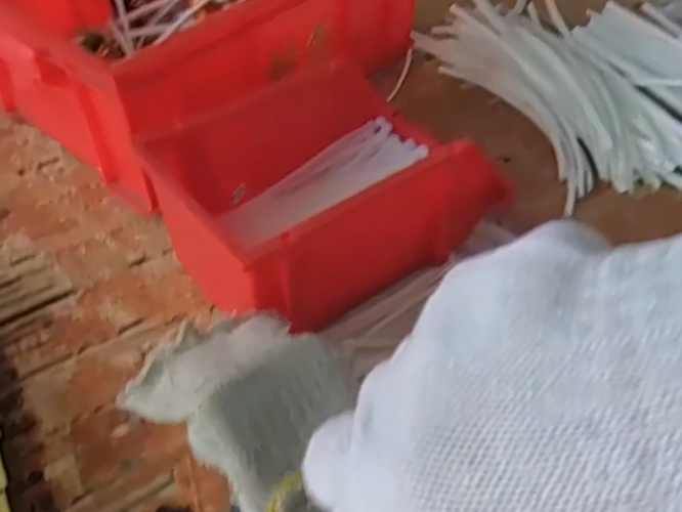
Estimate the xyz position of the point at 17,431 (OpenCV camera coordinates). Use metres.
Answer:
(-0.211, 0.115, 0.434)

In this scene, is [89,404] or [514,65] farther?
[514,65]

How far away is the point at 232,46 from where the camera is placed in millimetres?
550

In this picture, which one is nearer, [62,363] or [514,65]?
[62,363]

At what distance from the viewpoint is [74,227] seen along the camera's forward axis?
0.574m

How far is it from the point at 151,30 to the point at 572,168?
449 millimetres

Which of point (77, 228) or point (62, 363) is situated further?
point (77, 228)

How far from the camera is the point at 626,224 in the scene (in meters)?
0.558

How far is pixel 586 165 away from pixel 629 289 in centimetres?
53.5

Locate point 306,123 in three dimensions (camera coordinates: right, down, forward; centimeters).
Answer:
(-2.9, -11.2, 56.2)

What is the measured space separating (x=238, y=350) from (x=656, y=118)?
47.7 centimetres

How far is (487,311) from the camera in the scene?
133 millimetres

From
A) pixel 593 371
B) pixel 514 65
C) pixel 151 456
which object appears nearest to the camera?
pixel 593 371

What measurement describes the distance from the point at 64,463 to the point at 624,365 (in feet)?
1.293

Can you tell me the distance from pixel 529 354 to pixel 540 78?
2.004 feet

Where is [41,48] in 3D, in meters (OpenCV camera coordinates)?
(-0.232, -0.161, 0.514)

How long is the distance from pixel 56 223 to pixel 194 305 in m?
0.164

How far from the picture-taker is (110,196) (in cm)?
60.2

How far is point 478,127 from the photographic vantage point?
68.7cm

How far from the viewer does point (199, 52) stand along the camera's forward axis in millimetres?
528

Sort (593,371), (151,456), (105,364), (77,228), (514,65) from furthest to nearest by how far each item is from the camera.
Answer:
1. (514,65)
2. (77,228)
3. (105,364)
4. (151,456)
5. (593,371)

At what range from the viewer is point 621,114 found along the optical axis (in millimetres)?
640

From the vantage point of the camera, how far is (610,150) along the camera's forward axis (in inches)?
24.11
